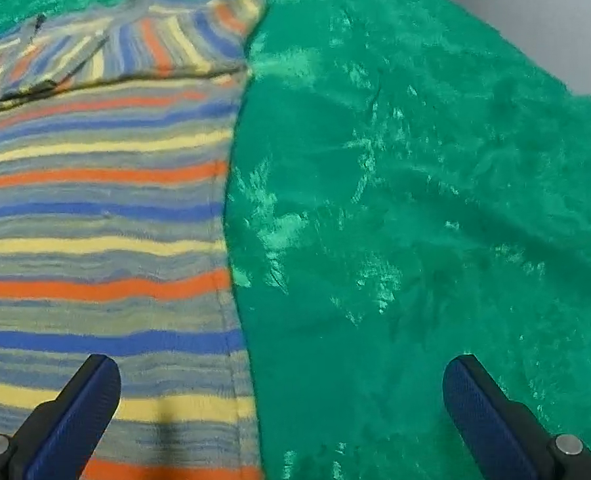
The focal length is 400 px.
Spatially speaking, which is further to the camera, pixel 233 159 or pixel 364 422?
pixel 233 159

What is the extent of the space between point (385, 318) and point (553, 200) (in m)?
0.139

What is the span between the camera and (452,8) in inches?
16.64

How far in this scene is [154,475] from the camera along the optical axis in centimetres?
11.8

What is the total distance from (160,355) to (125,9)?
39.7 cm

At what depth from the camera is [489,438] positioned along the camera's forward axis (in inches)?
3.17

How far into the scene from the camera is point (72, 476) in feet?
0.230

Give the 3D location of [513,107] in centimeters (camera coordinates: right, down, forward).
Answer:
(16.9, -10.2, 26.9)

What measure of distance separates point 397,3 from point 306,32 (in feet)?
0.510

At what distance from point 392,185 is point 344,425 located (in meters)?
0.127

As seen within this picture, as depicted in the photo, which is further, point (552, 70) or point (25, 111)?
point (552, 70)

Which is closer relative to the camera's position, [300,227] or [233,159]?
[300,227]

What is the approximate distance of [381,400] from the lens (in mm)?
141

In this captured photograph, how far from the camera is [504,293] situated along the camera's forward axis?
0.553 ft

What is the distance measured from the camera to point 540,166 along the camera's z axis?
230 mm

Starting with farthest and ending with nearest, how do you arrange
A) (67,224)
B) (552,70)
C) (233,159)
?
1. (552,70)
2. (233,159)
3. (67,224)

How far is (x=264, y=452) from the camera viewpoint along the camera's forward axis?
12.8cm

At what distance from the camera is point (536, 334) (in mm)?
155

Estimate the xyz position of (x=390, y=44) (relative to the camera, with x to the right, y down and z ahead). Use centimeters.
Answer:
(8.5, -17.1, 32.1)

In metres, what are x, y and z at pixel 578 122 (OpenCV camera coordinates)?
(0.237, -0.097, 0.267)

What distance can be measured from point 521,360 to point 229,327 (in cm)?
12.4

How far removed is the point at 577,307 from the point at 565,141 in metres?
0.154

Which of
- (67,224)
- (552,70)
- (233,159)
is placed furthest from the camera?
(552,70)
